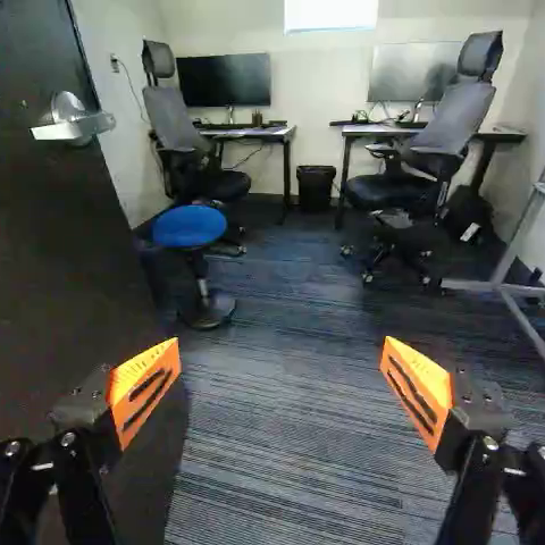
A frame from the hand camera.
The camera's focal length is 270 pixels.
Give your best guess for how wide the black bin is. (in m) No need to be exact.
0.3

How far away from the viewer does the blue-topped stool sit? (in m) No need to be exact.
1.1

